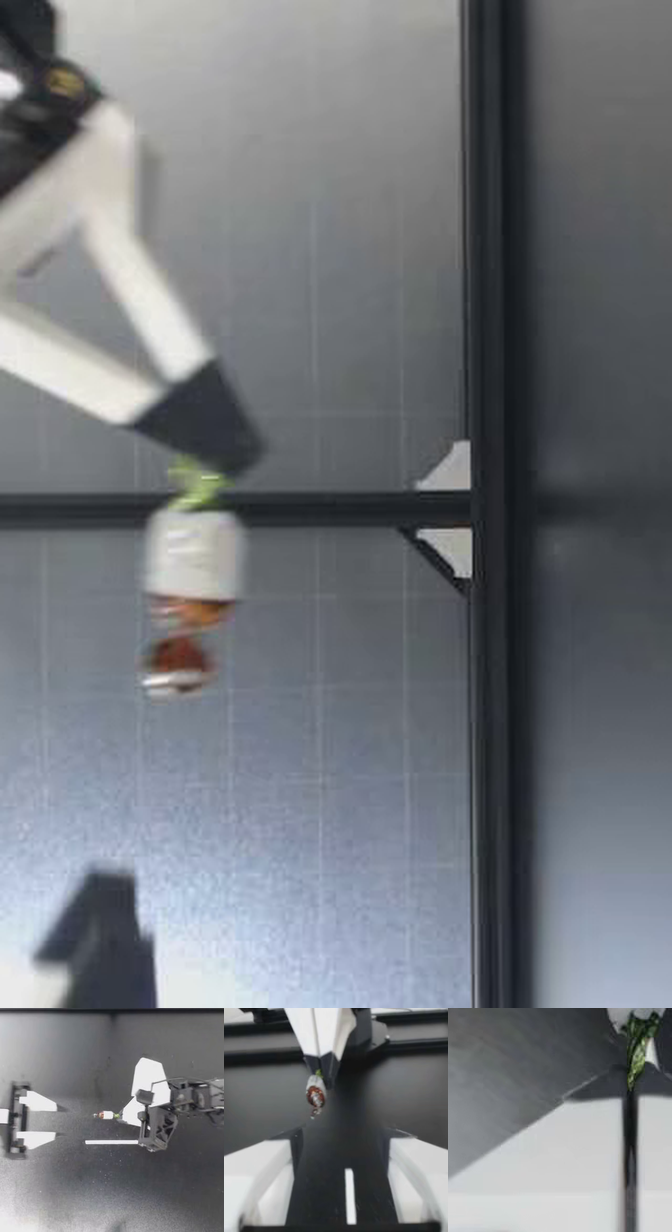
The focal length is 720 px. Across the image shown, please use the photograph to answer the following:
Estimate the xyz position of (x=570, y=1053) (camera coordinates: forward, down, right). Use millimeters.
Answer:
(360, -33, 5)

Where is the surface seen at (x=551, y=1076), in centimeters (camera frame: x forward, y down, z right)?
(35.9, -2.2, -0.4)

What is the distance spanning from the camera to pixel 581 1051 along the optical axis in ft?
1.176

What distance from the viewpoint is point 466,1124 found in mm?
365

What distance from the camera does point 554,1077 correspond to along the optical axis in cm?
35.9

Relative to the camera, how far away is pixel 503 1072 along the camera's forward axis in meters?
0.366

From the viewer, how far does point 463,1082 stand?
14.57 inches

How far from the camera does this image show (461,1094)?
1.211ft

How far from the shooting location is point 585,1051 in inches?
14.09

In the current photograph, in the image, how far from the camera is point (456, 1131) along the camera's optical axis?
1.200 ft

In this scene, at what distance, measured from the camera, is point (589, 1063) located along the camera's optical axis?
1.169 feet
